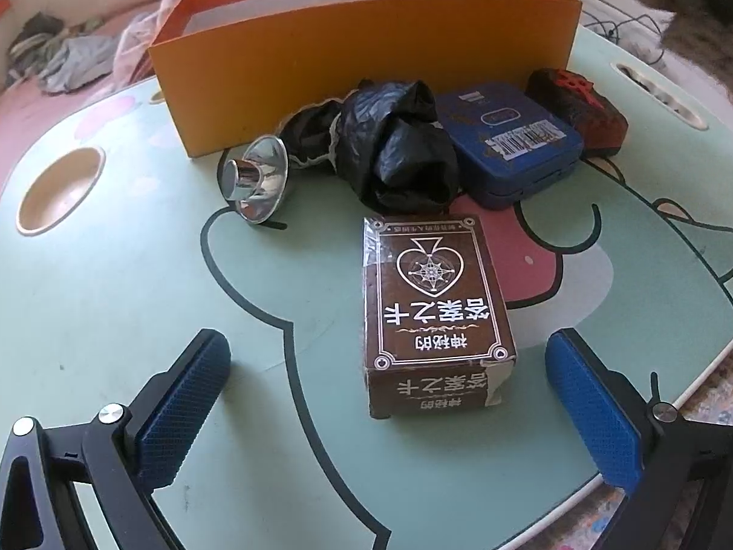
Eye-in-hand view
The span of the brown card box located at (430, 297) from edge to edge is 0.037 metres.
The z-distance from the camera to the blue tin located at (509, 134) is 0.154 metres.
The actual distance between the mint table located at (85, 297) and the brown card box located at (430, 297) is close to 0.147 metres.
The blue tin located at (509, 134) and the crumpled black bag located at (401, 146) are 0.059 metres apart.
The mint table located at (85, 297) sits 0.123 metres from the camera.
Of the orange box located at (364, 56) and the brown card box located at (430, 297), the one nearer the lens is the brown card box.
The crumpled black bag located at (401, 146) and the dark red box located at (579, 105) differ in depth, and the closer of them is the crumpled black bag.
